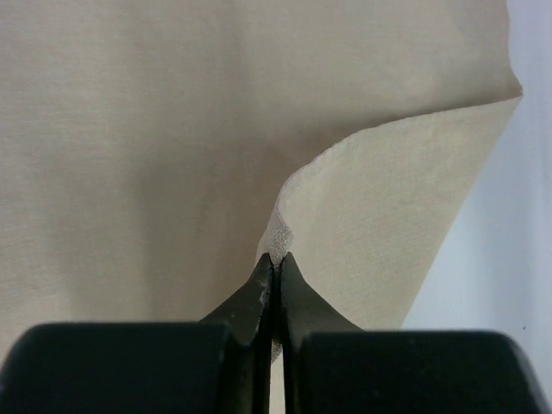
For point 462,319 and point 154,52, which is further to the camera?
point 462,319

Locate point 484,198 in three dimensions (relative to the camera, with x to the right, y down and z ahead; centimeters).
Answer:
(20.6, -0.8, 34.7)

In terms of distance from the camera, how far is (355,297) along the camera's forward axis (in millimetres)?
290

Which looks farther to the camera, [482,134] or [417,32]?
[482,134]

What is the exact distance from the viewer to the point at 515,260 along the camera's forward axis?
1.250 feet

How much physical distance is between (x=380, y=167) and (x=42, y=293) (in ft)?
0.80

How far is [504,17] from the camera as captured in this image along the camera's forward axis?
334 millimetres

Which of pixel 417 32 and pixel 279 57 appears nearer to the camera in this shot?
pixel 279 57

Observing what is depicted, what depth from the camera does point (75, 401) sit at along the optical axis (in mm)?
30

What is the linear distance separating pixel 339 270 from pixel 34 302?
0.20 meters

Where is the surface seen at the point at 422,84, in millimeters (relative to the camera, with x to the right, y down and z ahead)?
(123, -102, 297)

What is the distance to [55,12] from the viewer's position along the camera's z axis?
18.5 cm

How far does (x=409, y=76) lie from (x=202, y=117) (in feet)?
0.58

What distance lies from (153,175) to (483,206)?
0.31 metres

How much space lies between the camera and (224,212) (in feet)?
0.76

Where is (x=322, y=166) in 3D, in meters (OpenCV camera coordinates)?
(0.034, -0.029, 0.260)

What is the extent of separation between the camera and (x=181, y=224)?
0.22 m

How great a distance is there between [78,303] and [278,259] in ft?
0.45

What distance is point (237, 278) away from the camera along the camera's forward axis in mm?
241

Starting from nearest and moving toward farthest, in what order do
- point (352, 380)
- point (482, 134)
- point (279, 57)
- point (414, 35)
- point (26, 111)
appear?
point (352, 380) → point (26, 111) → point (279, 57) → point (414, 35) → point (482, 134)

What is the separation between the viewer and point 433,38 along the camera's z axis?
29.7cm

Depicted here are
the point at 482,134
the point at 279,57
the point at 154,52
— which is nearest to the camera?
the point at 154,52

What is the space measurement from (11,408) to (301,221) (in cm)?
23.0
